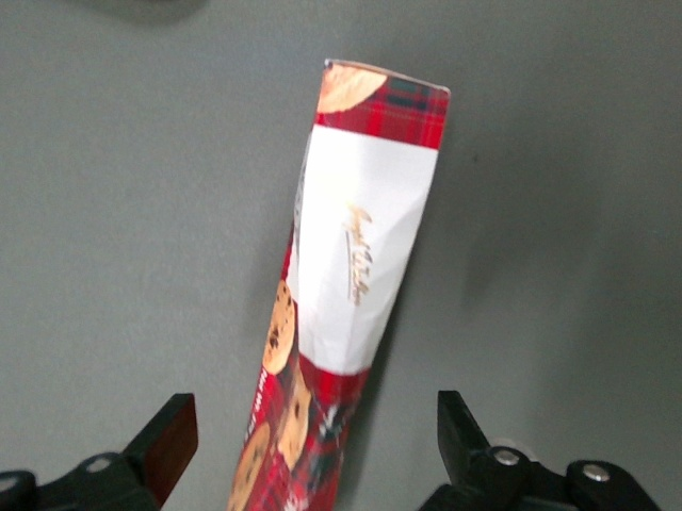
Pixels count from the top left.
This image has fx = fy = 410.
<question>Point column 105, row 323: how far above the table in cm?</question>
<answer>It's 0.0 centimetres up.</answer>
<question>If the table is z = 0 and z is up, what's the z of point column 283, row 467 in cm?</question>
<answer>Its height is 8.5 centimetres.</answer>
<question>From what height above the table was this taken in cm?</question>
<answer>The camera is at 20.9 centimetres.</answer>
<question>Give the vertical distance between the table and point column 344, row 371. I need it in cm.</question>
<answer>It's 9.4 centimetres up.</answer>
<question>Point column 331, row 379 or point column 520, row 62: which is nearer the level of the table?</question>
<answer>Point column 520, row 62 is lower.</answer>
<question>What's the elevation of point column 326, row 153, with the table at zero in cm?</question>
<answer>It's 9.2 centimetres up.</answer>
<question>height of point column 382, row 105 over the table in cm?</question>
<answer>It's 9.7 centimetres up.</answer>
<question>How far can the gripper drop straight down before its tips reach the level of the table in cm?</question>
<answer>I'd estimate 5.4 centimetres.</answer>
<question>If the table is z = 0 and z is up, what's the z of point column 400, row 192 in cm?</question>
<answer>Its height is 9.6 centimetres.</answer>
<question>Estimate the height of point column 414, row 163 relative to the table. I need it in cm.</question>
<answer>It's 9.6 centimetres up.</answer>
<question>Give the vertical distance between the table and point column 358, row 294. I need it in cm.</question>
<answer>It's 9.6 centimetres up.</answer>
